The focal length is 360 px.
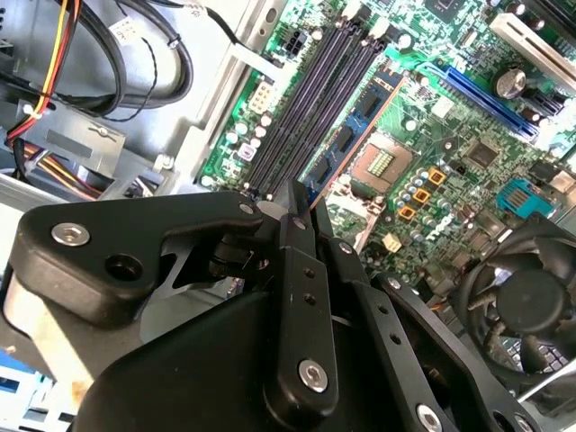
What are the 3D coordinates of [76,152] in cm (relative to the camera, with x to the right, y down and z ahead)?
(-13.2, -4.0, 22.2)

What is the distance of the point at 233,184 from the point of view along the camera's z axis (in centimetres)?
28.3

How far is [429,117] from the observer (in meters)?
0.261

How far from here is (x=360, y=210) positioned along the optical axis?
29.2cm

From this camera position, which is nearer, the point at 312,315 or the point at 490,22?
the point at 312,315

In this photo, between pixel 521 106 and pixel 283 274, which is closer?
pixel 283 274

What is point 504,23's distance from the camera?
8.70 inches

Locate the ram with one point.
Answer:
(360,118)

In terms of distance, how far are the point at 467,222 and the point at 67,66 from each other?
1.073 ft

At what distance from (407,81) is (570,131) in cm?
13.9

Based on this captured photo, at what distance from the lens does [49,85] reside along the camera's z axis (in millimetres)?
193

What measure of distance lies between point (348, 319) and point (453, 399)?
32 millimetres

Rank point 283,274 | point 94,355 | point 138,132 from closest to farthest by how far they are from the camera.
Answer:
point 94,355, point 283,274, point 138,132

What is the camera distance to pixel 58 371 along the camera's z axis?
0.068 meters

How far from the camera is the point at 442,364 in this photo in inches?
3.72

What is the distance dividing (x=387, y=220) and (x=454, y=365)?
0.716 feet

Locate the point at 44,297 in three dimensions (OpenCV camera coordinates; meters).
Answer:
(-0.047, 0.016, 0.068)

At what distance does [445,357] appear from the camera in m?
0.094
